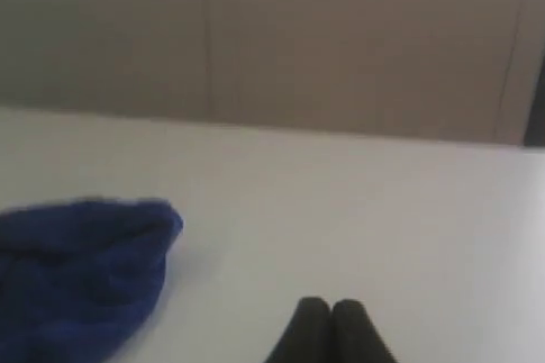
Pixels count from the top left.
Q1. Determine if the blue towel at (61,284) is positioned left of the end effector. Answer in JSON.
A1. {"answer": true}

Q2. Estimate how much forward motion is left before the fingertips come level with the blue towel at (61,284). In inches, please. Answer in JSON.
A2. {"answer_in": 9.7}

